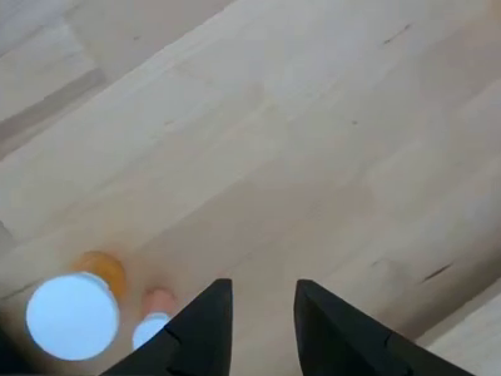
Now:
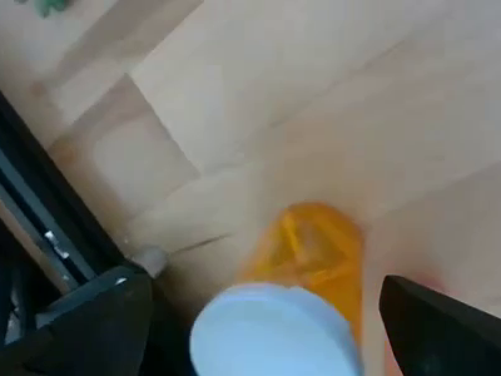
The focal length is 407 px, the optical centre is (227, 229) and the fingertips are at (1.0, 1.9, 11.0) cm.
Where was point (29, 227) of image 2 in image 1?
out of view
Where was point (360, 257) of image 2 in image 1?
[122, 277]
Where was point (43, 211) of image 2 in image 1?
out of view
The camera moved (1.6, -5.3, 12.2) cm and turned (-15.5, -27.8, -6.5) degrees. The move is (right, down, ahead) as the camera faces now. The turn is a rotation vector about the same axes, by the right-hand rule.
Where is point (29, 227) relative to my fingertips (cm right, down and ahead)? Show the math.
Same point in image 1: out of view, so can't triangulate
Estimated depth: about 18.2 cm
Right of the camera = (x - centre x) * depth / focal length = (29 - 227) * 18.2 / 407 = -8.9 cm
Down from the camera = (y - centre y) * depth / focal length = (227 - 229) * 18.2 / 407 = -0.1 cm
From the fingertips = (right, down, depth) - fingertips = (-8.9, -0.1, 18.2) - (1.0, 1.9, 11.0) = (-9.9, -2.0, 7.2) cm
If I closed now, would that point be between the fingertips? no
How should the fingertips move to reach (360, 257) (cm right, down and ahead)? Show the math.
Same point in image 1: (122, 277)
Lens distortion: small
With the camera's turn undone = (122, 277) rotated by (15.5, 27.8, 6.5) degrees = (326, 163)
Disparity in y = 163 - 257 = -94 px
Pixels from centre = 163 - 229 = -66 px
Depth = (focal length * move down - pixels from centre * move ahead) / disparity = (407 * (-5.3) - (-66) * 12.2) / (-94) = (-2157.1 - (-805.2)) / (-94) = -1351.9 / (-94) = 14.4 cm
Right of the camera = (x - centre x) * depth / focal length = (360 - 227) * 14.4 / 407 = 4.7 cm
Down from the camera = (y - centre y) * depth / focal length = (257 - 229) * 14.4 / 407 = 1.0 cm
From the fingertips = (right, down, depth) - fingertips = (4.7, 1.0, 14.4) - (1.0, 1.9, 11.0) = (3.7, -0.9, 3.4) cm
If I closed now, would that point be between the fingertips? no
